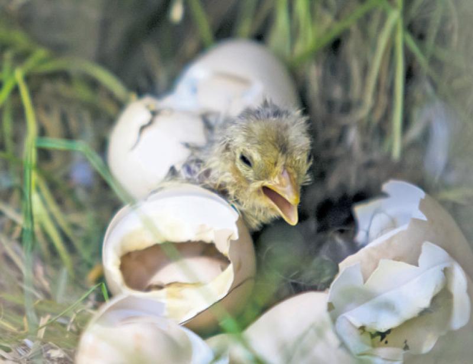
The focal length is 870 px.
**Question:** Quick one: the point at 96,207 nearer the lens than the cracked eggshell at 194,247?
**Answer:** Nope

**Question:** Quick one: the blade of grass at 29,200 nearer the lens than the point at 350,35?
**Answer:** Yep

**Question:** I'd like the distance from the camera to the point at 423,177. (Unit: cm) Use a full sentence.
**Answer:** The point at 423,177 sits 24.8 cm from the camera.

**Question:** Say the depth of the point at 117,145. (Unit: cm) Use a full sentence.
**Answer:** From where the picture was taken, the point at 117,145 is about 25.2 cm away.

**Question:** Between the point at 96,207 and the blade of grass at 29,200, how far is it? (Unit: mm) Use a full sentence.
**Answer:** Measured in 3D, the distance from the blade of grass at 29,200 to the point at 96,207 is 53 mm.

